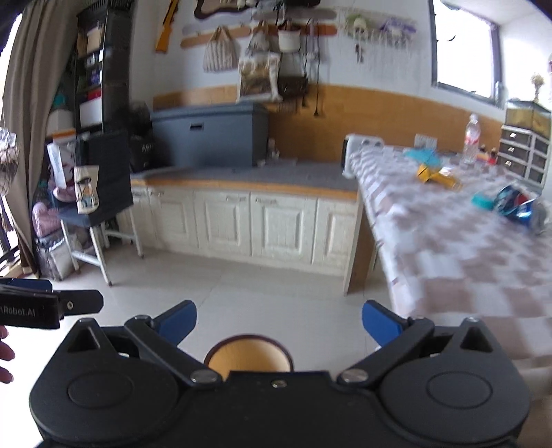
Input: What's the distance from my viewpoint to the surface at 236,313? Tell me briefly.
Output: It's roughly 1.15m from the lens.
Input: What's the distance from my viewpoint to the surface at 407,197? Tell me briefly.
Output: It's roughly 0.35m from the lens.
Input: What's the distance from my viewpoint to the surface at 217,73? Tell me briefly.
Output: It's roughly 1.54m from the lens.
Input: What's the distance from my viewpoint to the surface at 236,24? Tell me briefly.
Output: It's roughly 1.33m from the lens.
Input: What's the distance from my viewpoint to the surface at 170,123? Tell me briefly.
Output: It's roughly 1.40m from the lens.
